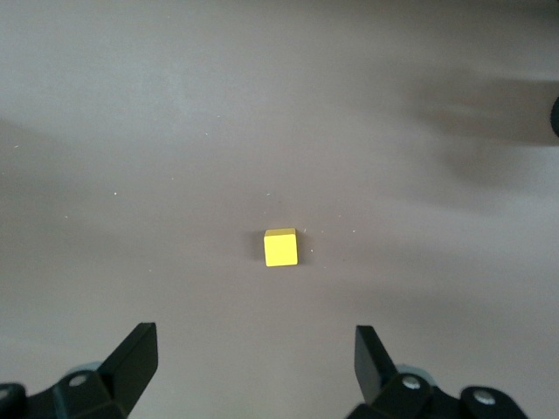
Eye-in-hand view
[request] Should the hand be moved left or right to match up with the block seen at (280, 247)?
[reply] Right
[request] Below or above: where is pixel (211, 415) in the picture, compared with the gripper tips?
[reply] Below
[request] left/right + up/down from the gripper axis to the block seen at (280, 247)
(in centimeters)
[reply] 1.3 cm right, 3.9 cm down
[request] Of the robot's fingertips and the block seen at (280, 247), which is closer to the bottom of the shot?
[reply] The robot's fingertips
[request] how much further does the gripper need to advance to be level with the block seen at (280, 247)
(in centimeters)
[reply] 36.0 cm
